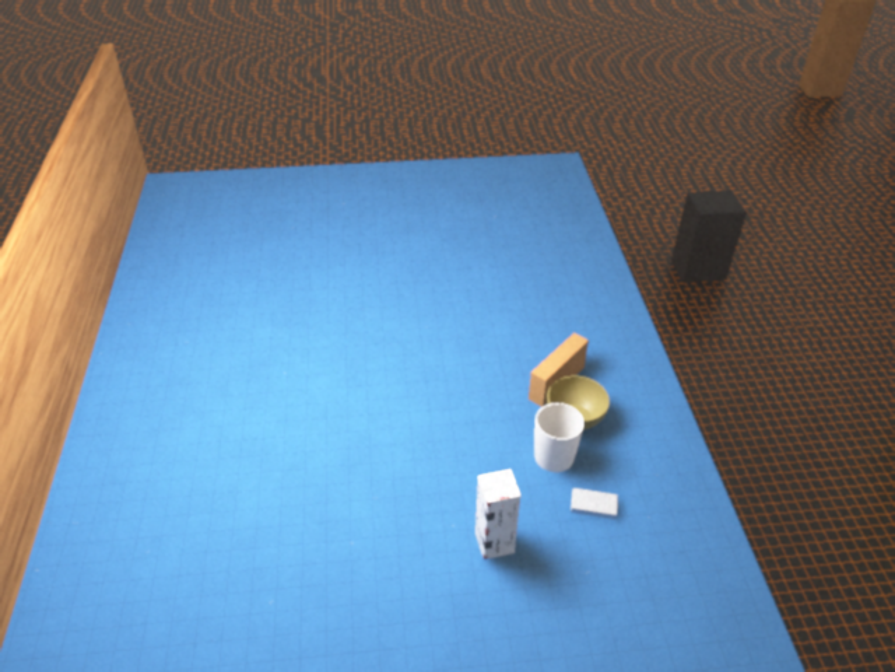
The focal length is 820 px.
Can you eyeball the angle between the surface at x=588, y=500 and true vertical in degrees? 90
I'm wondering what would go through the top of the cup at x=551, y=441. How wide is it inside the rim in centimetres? 6
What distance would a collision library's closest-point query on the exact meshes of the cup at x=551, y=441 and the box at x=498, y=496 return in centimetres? 11
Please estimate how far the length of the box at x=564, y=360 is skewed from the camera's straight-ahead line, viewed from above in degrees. 40
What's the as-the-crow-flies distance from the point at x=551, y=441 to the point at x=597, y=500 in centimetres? 10
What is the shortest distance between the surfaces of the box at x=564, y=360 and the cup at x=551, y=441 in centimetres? 6
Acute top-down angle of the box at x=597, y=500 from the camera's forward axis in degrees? 80
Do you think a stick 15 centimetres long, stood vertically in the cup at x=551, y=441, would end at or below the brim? Nope
